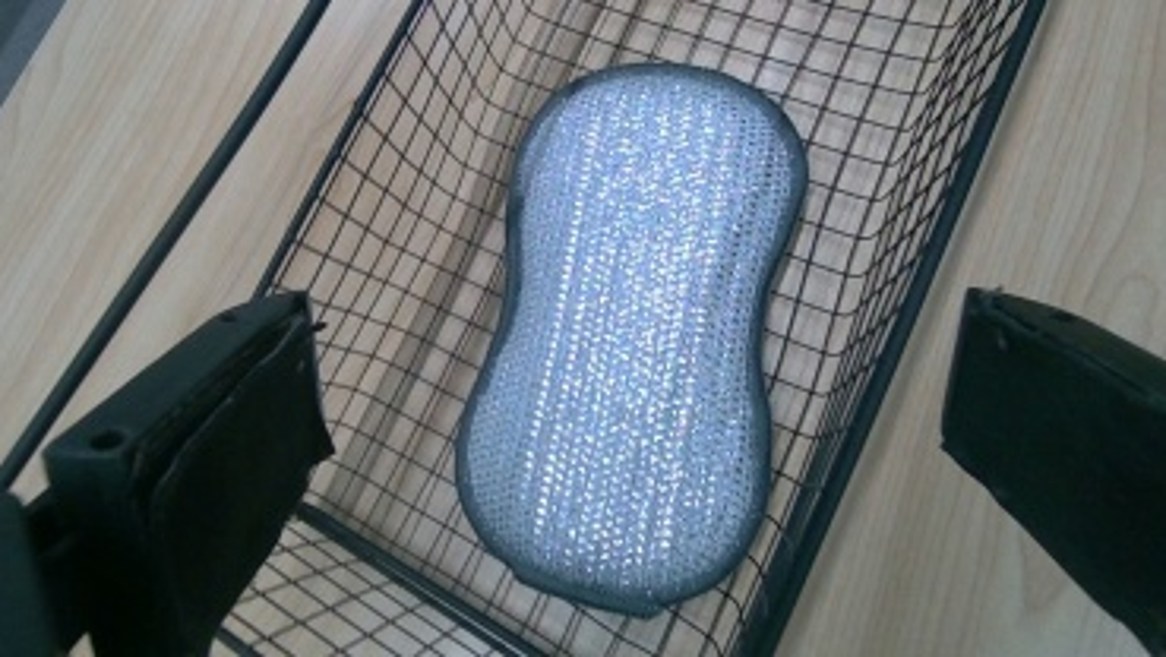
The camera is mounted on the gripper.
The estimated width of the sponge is eight centimetres.
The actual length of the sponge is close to seventeen centimetres.
